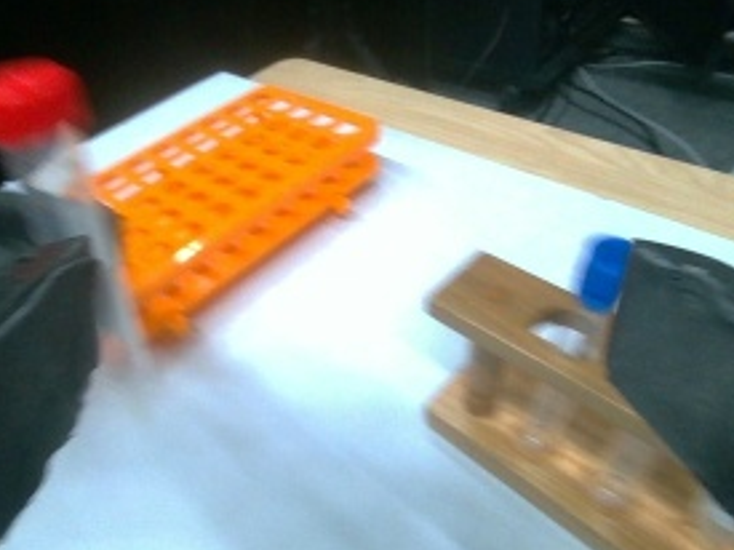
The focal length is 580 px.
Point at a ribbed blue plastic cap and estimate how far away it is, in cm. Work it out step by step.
Position in the image: (601, 281)
Opposite edges: (592, 310), (616, 239)
Apparent size = √((616 - 592)² + (310 - 239)²) = 75 px
Physical size ≈ 2.2 cm
Distance from the camera = focal length · physical size / apparent size = 580 · 2.2 / 75 = 17.0 cm
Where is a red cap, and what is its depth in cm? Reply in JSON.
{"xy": [20, 94], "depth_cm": 12.4}
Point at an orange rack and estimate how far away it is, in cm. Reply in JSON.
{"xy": [233, 185], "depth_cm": 35.9}
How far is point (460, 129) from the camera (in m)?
0.497
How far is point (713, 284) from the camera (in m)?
0.069
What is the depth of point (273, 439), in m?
0.274
